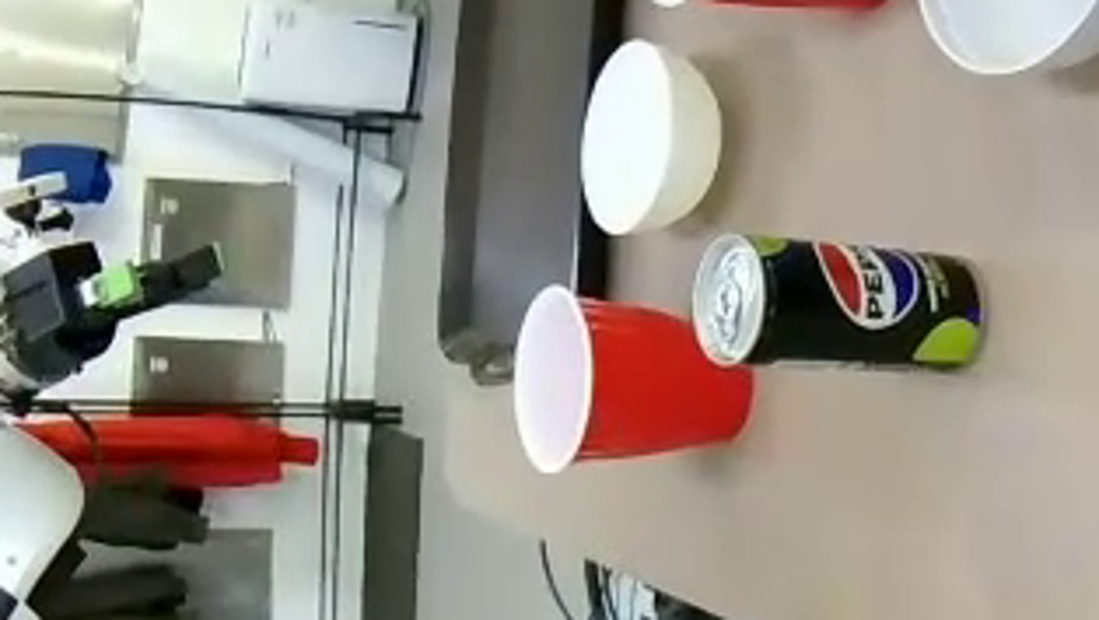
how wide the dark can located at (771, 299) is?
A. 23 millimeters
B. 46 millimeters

B

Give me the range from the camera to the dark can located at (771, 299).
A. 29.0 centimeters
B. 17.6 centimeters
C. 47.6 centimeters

C

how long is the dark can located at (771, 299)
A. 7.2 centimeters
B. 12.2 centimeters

B

